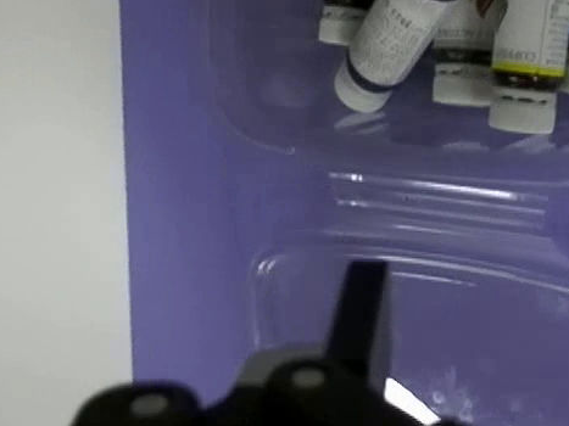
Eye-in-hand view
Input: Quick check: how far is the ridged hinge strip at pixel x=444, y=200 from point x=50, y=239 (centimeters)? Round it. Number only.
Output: 23
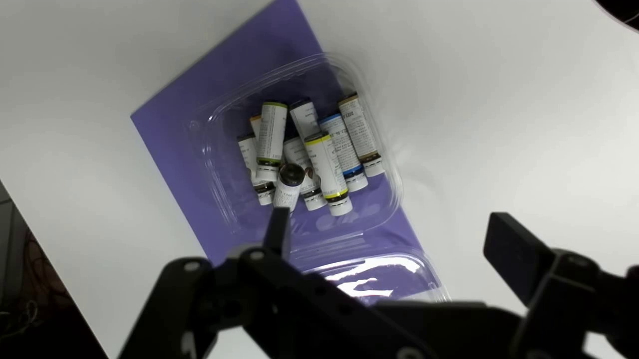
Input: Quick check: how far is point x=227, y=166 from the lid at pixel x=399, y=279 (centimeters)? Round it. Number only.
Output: 23
